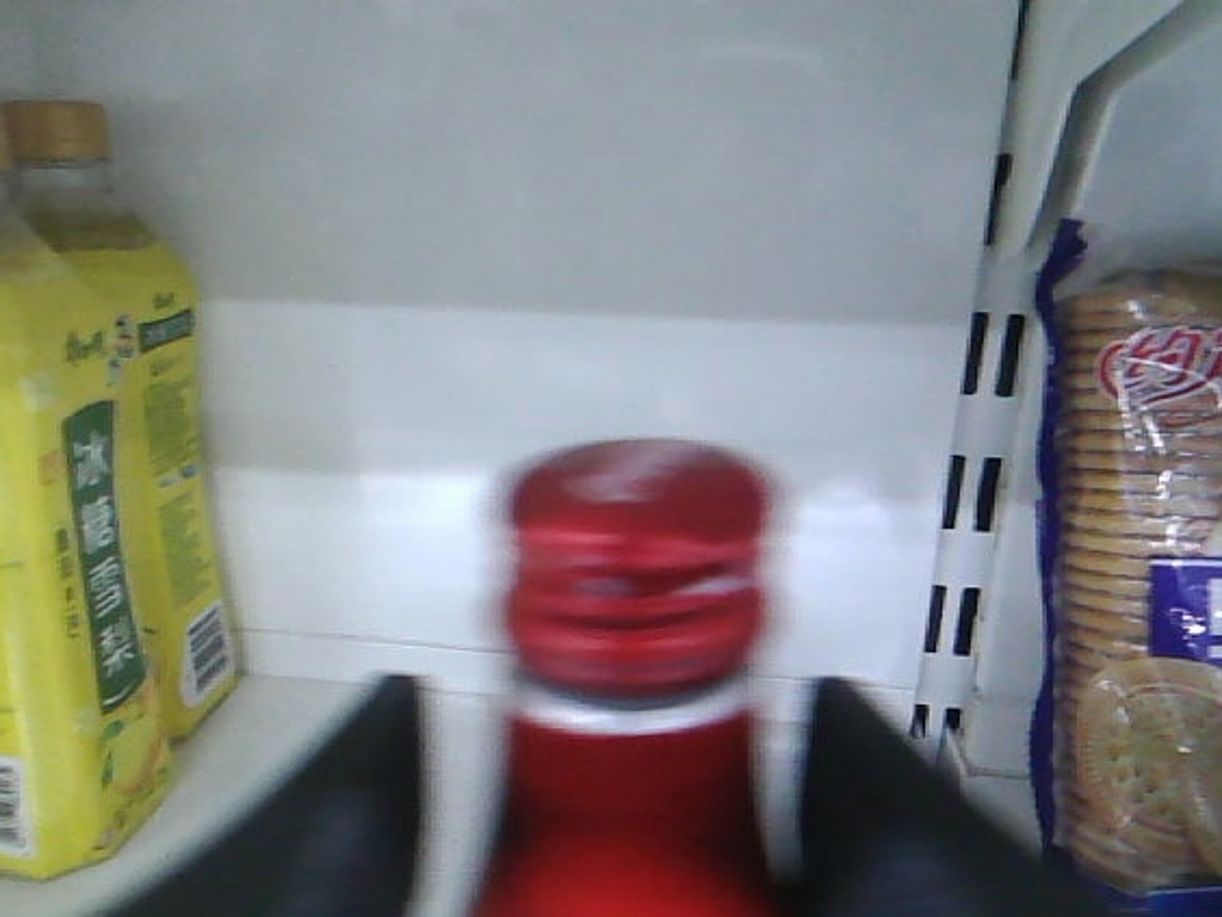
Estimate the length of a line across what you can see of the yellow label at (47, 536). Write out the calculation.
Physical size ~ 17.6 cm
Edge pixels: (47, 263), (47, 874)
Apparent size = 874 - 263 = 611 px
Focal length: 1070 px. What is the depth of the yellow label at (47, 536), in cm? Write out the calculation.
Distance = focal length * physical size / apparent size = 1070 * 17.6 / 611 = 30.8 cm
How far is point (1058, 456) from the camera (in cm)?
29.8
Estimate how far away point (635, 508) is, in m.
0.09
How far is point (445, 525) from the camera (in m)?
0.40
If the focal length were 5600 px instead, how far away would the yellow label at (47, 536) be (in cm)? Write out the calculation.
Distance = focal length * physical size / apparent size = 5600 * 17.6 / 611 = 161.3 cm
